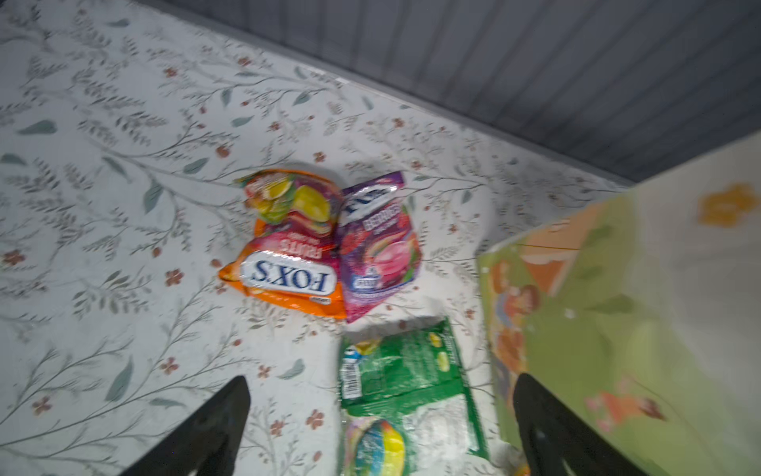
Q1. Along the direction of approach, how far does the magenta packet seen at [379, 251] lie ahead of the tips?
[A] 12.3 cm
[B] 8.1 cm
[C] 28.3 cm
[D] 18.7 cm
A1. D

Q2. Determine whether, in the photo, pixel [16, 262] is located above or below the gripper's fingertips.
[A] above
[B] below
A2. A

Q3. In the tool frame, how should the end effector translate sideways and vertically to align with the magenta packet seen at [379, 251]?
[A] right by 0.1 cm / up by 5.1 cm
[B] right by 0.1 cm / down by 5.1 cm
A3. B

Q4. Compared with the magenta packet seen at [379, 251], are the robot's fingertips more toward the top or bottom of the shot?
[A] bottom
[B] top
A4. A

